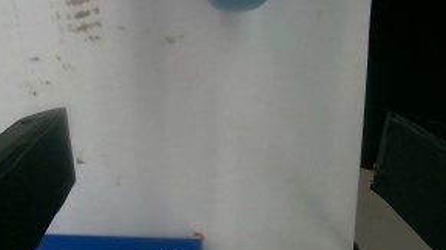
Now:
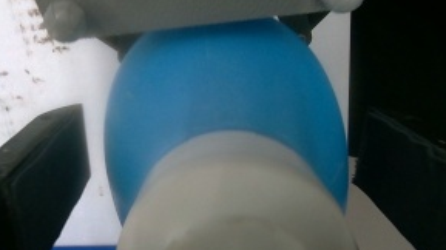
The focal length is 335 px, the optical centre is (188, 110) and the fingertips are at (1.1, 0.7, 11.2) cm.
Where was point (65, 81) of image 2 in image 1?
[94, 69]
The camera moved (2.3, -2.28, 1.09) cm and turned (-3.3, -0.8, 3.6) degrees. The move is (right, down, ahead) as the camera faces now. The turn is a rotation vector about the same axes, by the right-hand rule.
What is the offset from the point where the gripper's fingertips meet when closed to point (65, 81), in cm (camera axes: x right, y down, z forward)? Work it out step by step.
In image 1: (94, 69)
Lens distortion: small
Corrected for the turn = (94, 69) rotated by (3.3, 0.8, -3.6) degrees = (95, 55)
Disparity in x = 95 - 65 = 30 px
Pixels from centre = 95 - 188 = -93 px
Depth = (focal length × move right - pixels from centre × move ahead) / disparity = (335 × 2.3 - (-93) × 1.09) / 30 = (770.5 - (-101.37)) / 30 = 871.87 / 30 = 29.1 cm
Right of the camera = (x - centre x) × depth / focal length = (65 - 188) × 29.1 / 335 = -10.7 cm
Down from the camera = (y - centre y) × depth / focal length = (81 - 110) × 29.1 / 335 = -2.5 cm
Offset = (right, down, depth) - fingertips = (-10.7, -2.5, 29.1) - (1.1, 0.7, 11.2) = (-11.8, -3.2, 17.9) cm
If I closed now, would that point be between the fingertips? no
